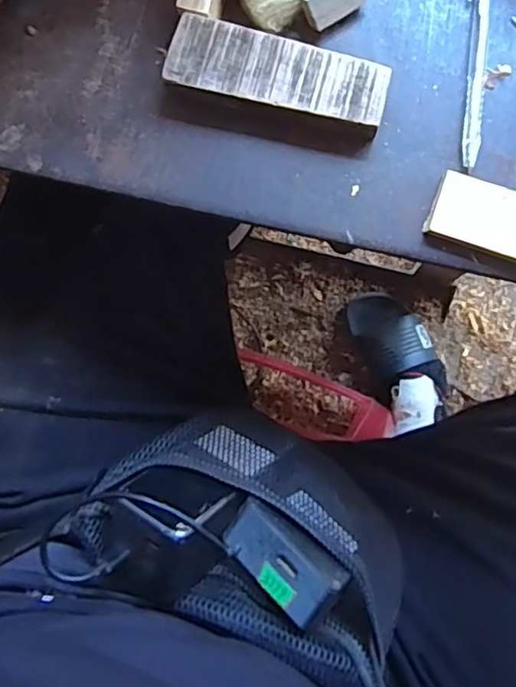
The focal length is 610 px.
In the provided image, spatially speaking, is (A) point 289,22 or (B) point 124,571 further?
(B) point 124,571

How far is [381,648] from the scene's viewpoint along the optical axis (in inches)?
15.49

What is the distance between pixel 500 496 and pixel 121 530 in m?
0.271

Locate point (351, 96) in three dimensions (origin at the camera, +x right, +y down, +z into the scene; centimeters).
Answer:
(4.5, -12.0, 27.7)

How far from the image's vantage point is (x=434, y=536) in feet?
1.506

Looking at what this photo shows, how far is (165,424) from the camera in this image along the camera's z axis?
45.9cm

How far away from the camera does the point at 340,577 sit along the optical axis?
0.374 m

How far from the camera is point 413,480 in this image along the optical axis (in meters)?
0.476

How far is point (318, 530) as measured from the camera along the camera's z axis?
0.394 m

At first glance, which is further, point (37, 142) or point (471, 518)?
point (471, 518)

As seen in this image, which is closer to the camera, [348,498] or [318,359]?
[348,498]

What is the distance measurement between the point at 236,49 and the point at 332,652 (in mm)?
339

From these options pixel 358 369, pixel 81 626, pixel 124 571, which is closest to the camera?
pixel 81 626

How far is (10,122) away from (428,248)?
22.7 centimetres

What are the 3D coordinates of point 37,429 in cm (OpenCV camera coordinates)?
(-14.3, 5.2, 44.1)

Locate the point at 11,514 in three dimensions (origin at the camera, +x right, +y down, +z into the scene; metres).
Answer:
(-0.155, 0.104, 0.441)

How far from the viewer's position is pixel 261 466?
42.3 cm

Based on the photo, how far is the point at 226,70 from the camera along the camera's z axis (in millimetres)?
285

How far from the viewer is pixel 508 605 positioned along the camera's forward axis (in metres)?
0.454

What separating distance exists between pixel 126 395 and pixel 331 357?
59.1cm

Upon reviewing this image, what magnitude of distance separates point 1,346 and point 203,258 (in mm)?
148

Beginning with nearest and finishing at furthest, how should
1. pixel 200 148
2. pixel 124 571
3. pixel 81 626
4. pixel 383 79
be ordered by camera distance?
pixel 383 79 < pixel 200 148 < pixel 81 626 < pixel 124 571

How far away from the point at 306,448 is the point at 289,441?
13 millimetres
